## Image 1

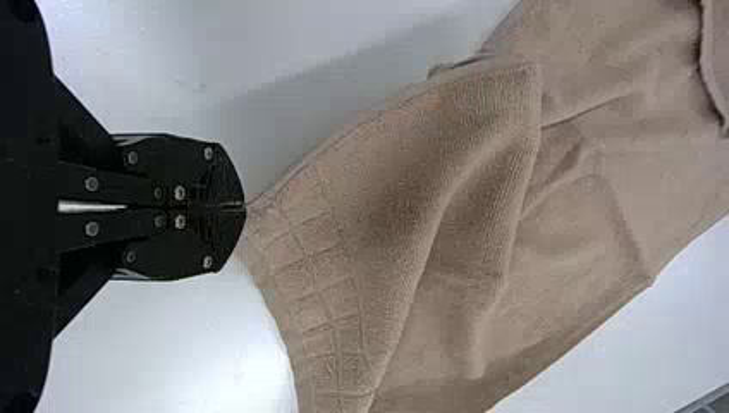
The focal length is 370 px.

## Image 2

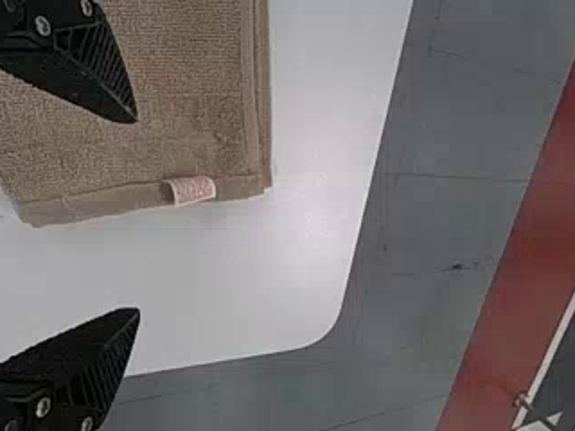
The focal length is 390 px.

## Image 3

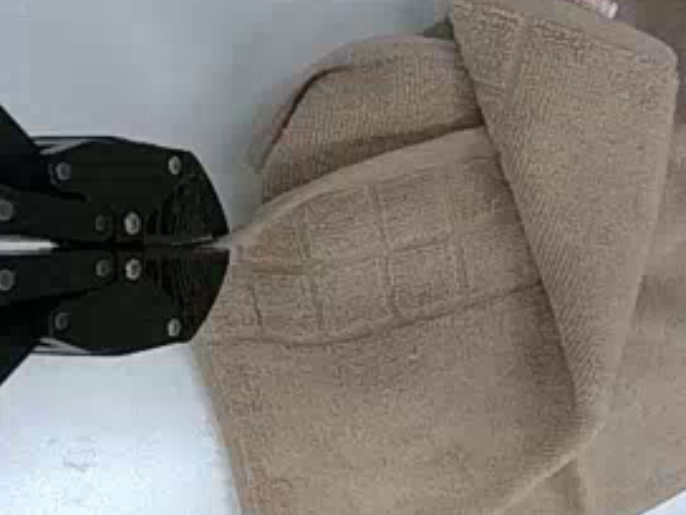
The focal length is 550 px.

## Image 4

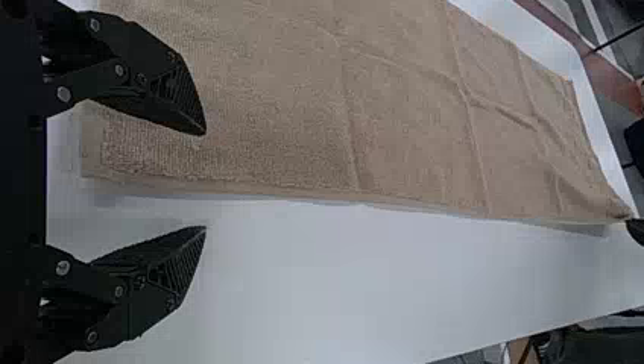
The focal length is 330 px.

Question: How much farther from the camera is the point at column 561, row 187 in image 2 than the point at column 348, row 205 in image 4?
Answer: 1624 millimetres

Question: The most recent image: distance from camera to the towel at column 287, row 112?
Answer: 265 millimetres

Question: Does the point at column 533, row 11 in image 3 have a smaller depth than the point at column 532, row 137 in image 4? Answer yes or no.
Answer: Yes

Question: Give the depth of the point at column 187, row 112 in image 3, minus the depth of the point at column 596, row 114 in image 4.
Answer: -529 millimetres

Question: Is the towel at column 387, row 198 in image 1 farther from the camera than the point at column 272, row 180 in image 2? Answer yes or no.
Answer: No

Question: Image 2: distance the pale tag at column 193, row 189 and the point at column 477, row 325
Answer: 2163 millimetres

